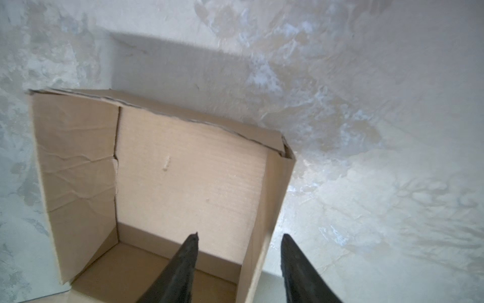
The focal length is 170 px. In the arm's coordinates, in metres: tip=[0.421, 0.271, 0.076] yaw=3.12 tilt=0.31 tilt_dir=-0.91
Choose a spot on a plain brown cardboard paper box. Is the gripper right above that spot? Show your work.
Plain brown cardboard paper box: at (152, 172)
Where the gripper would land: (250, 196)
Error right in the picture ≈ -0.093 m
Error up in the picture ≈ 0.015 m
Picture right, in the arm's axes = (cos(yaw), sin(yaw)) = (cos(3.12), sin(3.12)) = (-1.000, 0.022)
Picture up, in the arm's axes = (-sin(yaw), cos(yaw)) = (-0.022, -1.000)
Move = error right × picture right + error up × picture up = -0.093 × (-1.000, 0.022) + 0.015 × (-0.022, -1.000) = (0.093, -0.017) m
Target = tip + move = (0.421, 0.271) + (0.093, -0.017) = (0.514, 0.254) m
Length of the move = √(0.093² + (-0.017)²) = 0.095 m
Lined up (within 0.02 m)? 0.095 ≥ 0.02, so no
